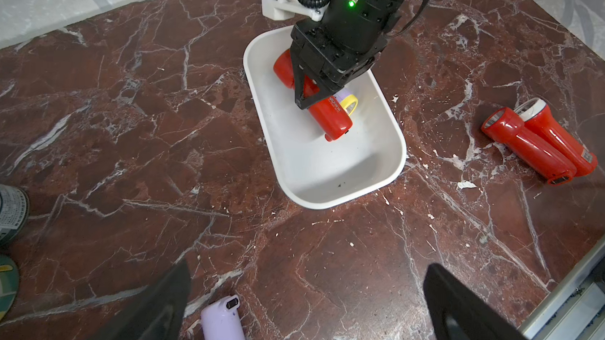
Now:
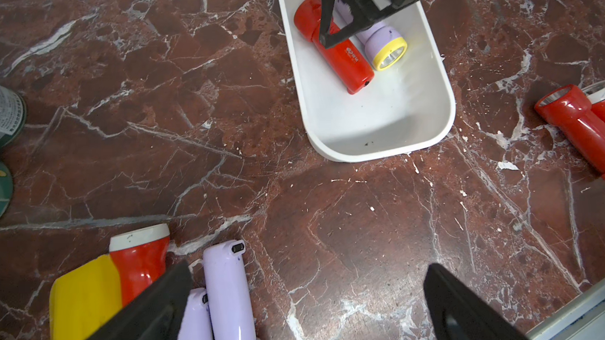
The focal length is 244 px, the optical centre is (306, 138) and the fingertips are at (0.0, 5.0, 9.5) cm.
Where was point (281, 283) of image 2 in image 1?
[276, 330]
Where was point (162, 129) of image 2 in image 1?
[155, 201]
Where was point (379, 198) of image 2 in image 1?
[356, 234]
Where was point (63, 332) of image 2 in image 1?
out of view
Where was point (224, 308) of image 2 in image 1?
out of view
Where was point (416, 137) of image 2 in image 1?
[381, 173]
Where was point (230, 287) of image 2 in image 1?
out of view
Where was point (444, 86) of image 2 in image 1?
[393, 127]
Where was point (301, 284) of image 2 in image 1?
[295, 328]
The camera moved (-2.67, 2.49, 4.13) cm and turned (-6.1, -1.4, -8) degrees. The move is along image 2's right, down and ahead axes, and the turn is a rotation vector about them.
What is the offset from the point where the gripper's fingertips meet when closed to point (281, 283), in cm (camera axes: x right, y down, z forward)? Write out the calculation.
In image 1: (276, 330)
Lens distortion: small, but non-square pixels can throw off triangulation
Depth ≈ 25.9 cm
Right of the camera ≈ -2.7 cm
Down from the camera ≈ 14.5 cm
Offset = (right, down, depth) - fingertips = (-2.7, 14.5, 25.9) - (0.0, 5.0, 9.5) = (-2.7, 9.5, 16.4) cm
Would the fingertips close on that exact spot? no
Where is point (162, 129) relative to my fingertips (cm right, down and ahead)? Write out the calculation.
In image 1: (155, 201)
Lens distortion: small, but non-square pixels can throw off triangulation
Depth ≈ 29.1 cm
Right of the camera = (x - centre x) · depth / focal length = (162 - 306) · 29.1 / 244 = -17.2 cm
Down from the camera = (y - centre y) · depth / focal length = (129 - 138) · 29.1 / 244 = -1.1 cm
Offset = (right, down, depth) - fingertips = (-17.2, -1.1, 29.1) - (0.0, 5.0, 9.5) = (-17.2, -6.1, 19.6) cm
Would the fingertips close on that exact spot? no
